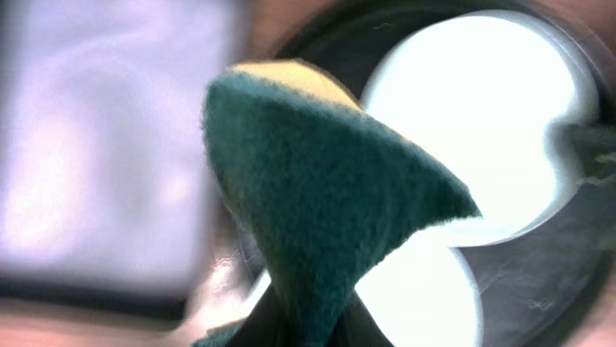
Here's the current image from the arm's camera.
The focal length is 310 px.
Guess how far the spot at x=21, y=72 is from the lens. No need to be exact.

Its depth is about 24 centimeters.

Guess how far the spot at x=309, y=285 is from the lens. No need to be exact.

Its depth is about 7 centimeters.

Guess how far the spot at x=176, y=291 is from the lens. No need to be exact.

Its depth is about 26 centimeters.

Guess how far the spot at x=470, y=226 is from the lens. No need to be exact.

Its depth is about 27 centimeters.

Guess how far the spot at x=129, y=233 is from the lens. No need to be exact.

Its depth is about 26 centimeters.

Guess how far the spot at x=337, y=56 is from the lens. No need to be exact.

Its depth is about 26 centimeters.

